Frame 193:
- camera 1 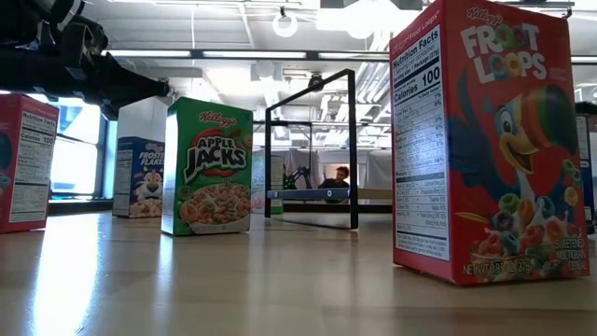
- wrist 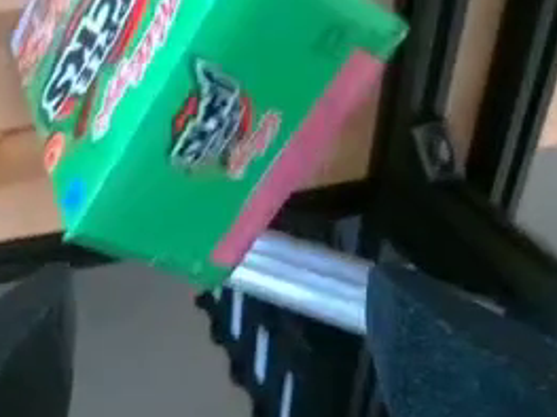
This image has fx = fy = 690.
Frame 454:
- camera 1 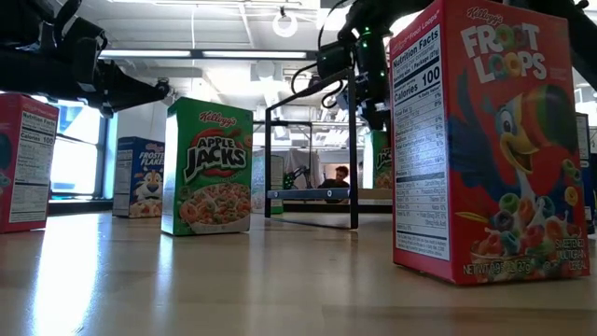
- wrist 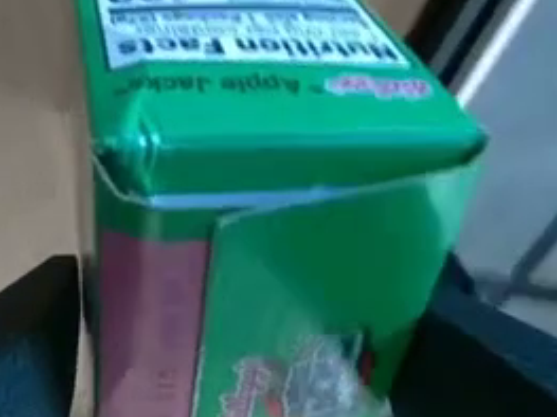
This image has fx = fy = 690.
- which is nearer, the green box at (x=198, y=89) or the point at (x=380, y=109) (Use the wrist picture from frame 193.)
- The green box at (x=198, y=89)
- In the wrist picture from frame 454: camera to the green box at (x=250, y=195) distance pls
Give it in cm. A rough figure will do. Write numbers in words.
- Seven centimetres
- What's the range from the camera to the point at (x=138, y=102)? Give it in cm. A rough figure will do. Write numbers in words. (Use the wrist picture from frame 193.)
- Fourteen centimetres
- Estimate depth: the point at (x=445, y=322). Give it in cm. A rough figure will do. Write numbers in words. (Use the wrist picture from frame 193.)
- Nine centimetres
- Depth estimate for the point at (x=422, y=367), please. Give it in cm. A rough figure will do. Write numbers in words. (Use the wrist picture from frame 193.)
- Nine centimetres
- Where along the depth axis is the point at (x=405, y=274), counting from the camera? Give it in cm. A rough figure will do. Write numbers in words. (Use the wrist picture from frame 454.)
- Eight centimetres
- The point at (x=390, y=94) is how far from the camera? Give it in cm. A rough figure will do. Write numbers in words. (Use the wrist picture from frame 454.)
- Seven centimetres
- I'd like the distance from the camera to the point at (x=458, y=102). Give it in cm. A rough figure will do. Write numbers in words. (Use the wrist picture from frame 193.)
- Thirty-three centimetres
